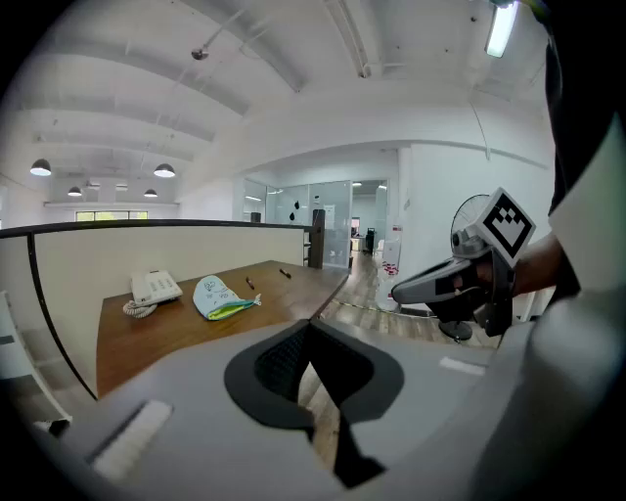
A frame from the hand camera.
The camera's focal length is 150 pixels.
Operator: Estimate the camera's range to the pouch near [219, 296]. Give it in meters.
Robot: 0.401 m.
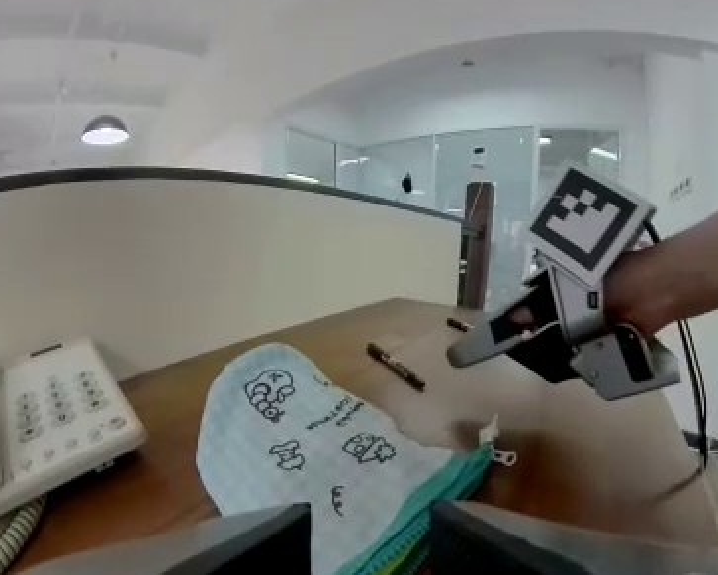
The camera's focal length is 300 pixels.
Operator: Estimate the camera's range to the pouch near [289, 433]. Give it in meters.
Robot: 0.166 m.
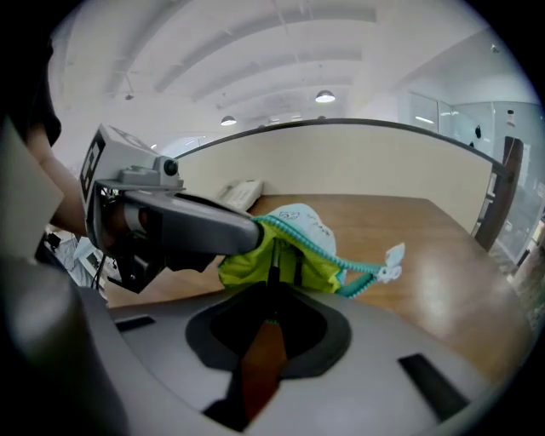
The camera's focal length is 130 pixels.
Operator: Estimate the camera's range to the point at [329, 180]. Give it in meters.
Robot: 0.451 m.
